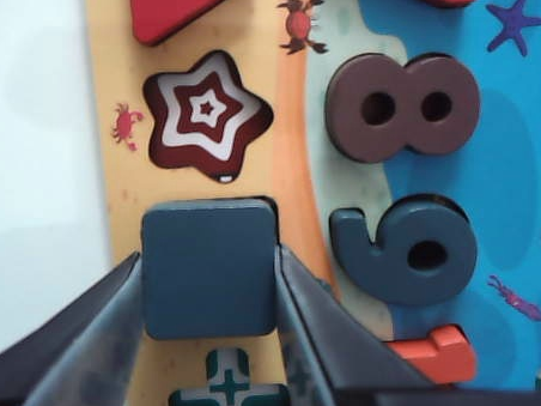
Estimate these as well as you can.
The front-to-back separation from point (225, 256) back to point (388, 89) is 1.0 in.
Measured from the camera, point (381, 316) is 6.5 in away.
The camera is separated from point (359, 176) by 6.1 in.
